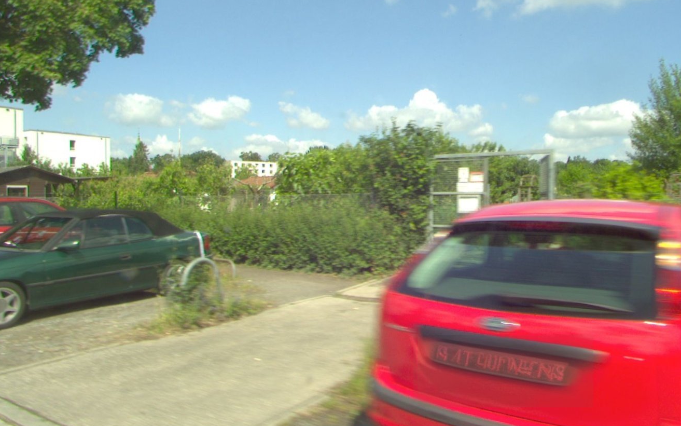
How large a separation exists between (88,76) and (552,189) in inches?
349

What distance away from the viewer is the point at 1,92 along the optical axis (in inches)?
529

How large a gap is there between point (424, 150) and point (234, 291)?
5076 mm

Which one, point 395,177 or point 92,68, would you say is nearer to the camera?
point 92,68

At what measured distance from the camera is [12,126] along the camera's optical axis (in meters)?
66.1

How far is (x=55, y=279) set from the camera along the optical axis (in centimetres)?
687

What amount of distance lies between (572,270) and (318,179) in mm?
9475

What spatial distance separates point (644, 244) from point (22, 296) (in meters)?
6.87

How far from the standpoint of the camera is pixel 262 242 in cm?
1162

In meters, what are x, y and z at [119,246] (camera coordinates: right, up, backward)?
(-3.14, -0.46, -7.62)

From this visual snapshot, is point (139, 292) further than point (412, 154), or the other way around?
point (412, 154)

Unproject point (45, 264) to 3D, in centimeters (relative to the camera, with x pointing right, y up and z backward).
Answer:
(-369, -62, -681)

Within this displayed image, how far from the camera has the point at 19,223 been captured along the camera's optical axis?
7920mm

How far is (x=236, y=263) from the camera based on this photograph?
40.2ft

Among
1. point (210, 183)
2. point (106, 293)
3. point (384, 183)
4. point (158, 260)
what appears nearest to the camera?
point (106, 293)

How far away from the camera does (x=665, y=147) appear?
2334 centimetres

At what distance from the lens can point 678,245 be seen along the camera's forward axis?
2.26 meters

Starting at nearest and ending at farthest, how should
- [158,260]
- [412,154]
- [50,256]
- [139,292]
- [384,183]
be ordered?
[50,256] → [158,260] → [139,292] → [384,183] → [412,154]

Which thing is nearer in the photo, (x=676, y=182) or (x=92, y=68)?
(x=92, y=68)

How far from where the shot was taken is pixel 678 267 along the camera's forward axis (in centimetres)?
221

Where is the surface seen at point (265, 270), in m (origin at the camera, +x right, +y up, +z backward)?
(-1.58, -1.18, -11.19)

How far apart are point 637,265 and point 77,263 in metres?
6.74

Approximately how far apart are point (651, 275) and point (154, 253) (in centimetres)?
696
